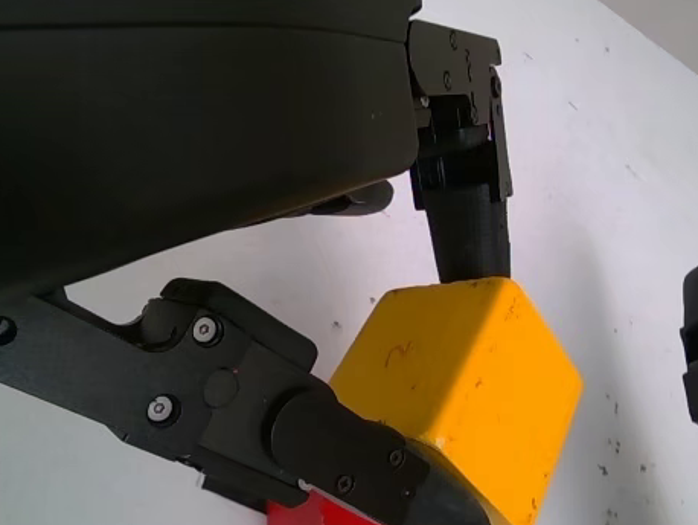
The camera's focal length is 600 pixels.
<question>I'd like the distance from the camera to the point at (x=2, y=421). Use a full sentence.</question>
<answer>The photo places the point at (x=2, y=421) at a depth of 7 inches.</answer>
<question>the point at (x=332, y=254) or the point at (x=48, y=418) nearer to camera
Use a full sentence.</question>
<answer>Out of the point at (x=332, y=254) and the point at (x=48, y=418), closest to the camera is the point at (x=48, y=418).</answer>
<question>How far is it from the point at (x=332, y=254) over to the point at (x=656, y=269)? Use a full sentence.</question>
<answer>The distance from the point at (x=332, y=254) to the point at (x=656, y=269) is 9 inches.</answer>
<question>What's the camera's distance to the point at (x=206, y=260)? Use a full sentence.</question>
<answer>The point at (x=206, y=260) has a depth from the camera of 10 inches.</answer>
